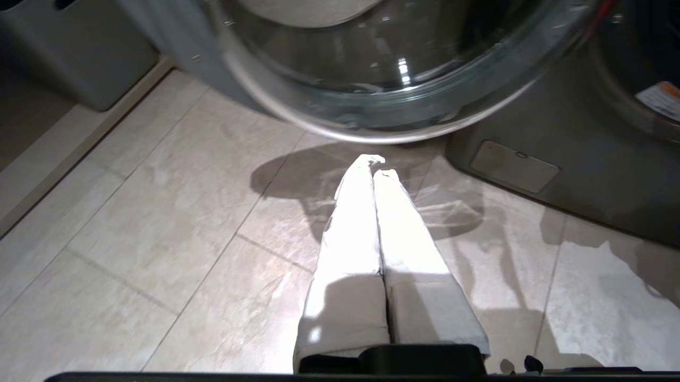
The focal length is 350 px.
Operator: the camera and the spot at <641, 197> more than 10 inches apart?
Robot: Yep.
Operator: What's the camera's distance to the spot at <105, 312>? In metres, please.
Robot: 0.723
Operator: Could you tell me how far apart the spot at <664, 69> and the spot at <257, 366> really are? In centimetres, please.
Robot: 83.4
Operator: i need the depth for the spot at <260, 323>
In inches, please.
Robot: 27.9
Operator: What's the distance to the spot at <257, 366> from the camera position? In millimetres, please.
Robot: 672
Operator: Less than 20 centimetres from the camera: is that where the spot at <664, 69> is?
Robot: Nope.
